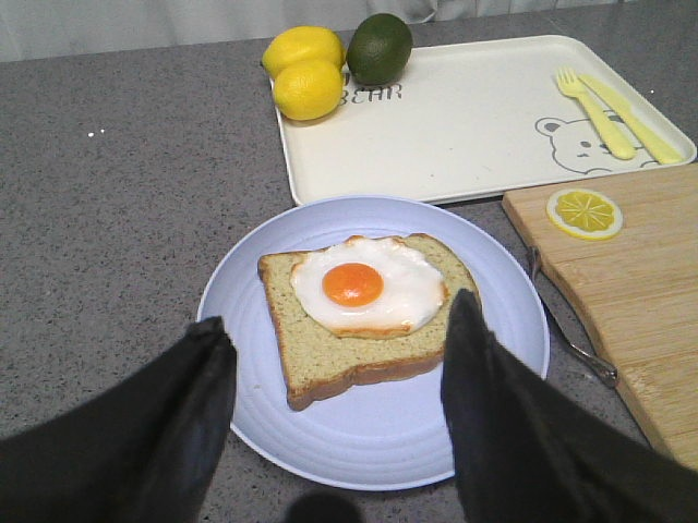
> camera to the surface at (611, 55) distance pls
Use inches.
25.8 in
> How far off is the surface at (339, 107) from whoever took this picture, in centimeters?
57.4 cm
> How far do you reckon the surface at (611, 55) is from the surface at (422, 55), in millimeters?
231 mm
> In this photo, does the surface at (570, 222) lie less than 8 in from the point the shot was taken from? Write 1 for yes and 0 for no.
0
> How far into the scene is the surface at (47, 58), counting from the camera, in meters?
0.662 m
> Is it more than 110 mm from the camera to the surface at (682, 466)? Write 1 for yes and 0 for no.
0
